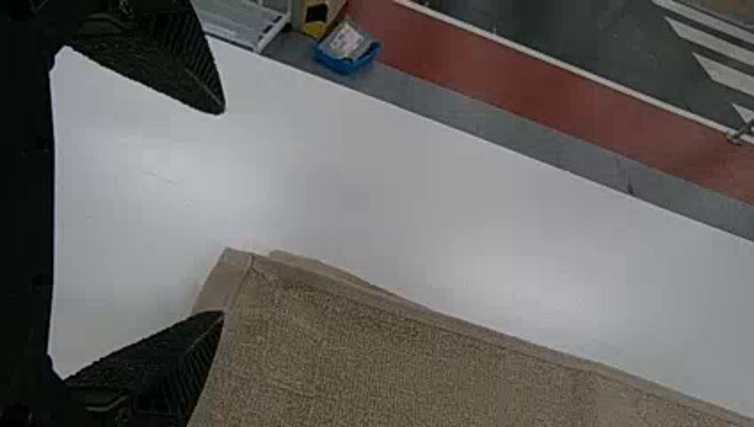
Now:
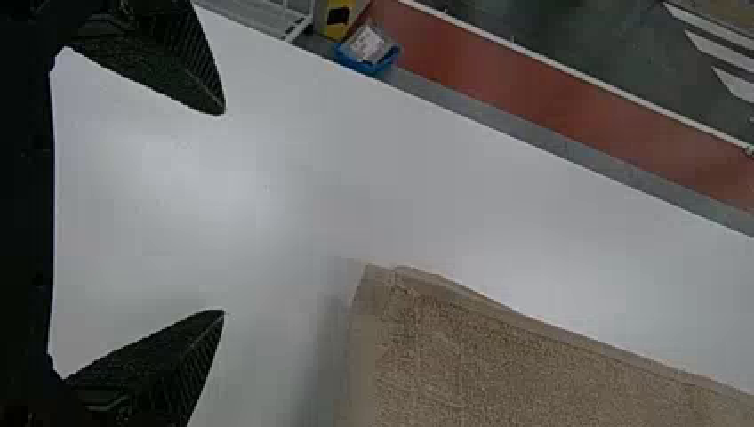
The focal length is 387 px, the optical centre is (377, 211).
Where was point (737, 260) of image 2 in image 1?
[714, 257]
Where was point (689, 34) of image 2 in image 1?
[670, 21]
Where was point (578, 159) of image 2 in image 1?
[564, 150]
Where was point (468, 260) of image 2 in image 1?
[430, 274]
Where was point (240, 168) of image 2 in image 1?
[180, 185]
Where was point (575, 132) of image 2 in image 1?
[560, 123]
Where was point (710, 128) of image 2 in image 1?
[693, 115]
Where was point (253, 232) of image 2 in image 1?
[191, 256]
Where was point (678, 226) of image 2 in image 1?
[654, 224]
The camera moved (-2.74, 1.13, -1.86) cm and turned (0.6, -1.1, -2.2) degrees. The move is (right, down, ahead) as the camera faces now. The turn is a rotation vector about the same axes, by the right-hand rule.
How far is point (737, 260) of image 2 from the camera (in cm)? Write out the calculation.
Same point in image 1: (714, 257)
Lens distortion: small
With the camera's turn undone = (714, 257) rotated by (-0.6, 1.1, 2.2) degrees = (726, 275)
Parallax in y = 275 - 260 = 15 px
Pixels from centre = 275 - 211 = 64 px
Depth = (focal length * move down - pixels from centre * move ahead) / parallax = (387 * 1.13 - 64 * (-1.86)) / 15 = (437.31 - (-119.04)) / 15 = 556.35 / 15 = 37.1 cm
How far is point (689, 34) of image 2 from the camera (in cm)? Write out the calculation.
Same point in image 1: (670, 21)
Lens distortion: small
With the camera's turn undone = (670, 21) rotated by (-0.6, 1.1, 2.2) degrees = (687, 35)
Parallax in x = 687 - 689 = -2 px, too small to triangulate
Depth ≈ 430.6 cm
